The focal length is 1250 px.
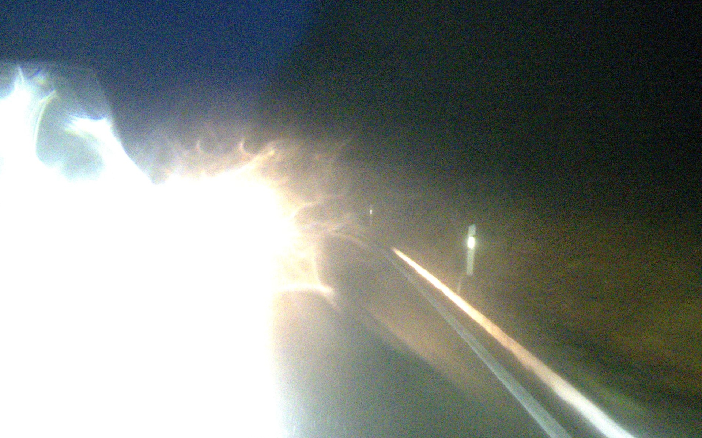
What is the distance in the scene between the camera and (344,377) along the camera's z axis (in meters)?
10.8

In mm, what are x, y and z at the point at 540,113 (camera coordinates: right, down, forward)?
(5714, -2994, 37259)

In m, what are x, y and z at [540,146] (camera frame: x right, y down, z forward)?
(5.57, -1.99, 36.45)

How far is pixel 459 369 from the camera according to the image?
11591 millimetres

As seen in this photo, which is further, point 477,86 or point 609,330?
point 477,86

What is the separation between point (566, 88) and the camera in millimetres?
35918

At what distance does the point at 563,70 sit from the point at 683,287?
19769 millimetres

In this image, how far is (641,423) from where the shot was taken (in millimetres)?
7953

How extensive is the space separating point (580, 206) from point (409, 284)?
8.81 m

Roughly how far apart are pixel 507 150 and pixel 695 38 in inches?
664

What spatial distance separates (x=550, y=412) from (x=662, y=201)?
16.1m

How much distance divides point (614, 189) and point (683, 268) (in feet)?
44.1

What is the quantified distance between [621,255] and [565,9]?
658 inches

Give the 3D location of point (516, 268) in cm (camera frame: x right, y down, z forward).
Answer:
(330, 105, 2463)

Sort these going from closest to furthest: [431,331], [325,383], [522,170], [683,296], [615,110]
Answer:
[325,383] → [683,296] → [431,331] → [615,110] → [522,170]

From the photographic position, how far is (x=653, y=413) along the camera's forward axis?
8139 mm

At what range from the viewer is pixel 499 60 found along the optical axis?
3845 cm

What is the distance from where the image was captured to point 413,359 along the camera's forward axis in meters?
12.0

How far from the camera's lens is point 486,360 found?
12113 millimetres

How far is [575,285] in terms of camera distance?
63.5 ft

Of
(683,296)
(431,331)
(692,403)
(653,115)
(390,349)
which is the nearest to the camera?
(692,403)

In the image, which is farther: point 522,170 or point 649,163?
point 522,170

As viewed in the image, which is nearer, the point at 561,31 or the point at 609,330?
the point at 609,330
